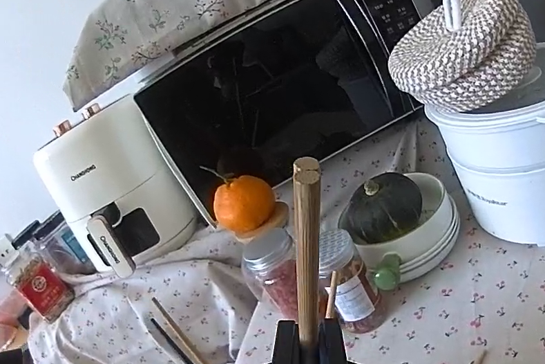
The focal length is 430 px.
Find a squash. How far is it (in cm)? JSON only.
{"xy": [383, 210], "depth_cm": 51.5}
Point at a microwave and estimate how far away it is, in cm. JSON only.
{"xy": [294, 79], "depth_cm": 60.9}
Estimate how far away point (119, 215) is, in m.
0.686
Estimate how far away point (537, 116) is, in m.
0.349
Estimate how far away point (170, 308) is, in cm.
70.6
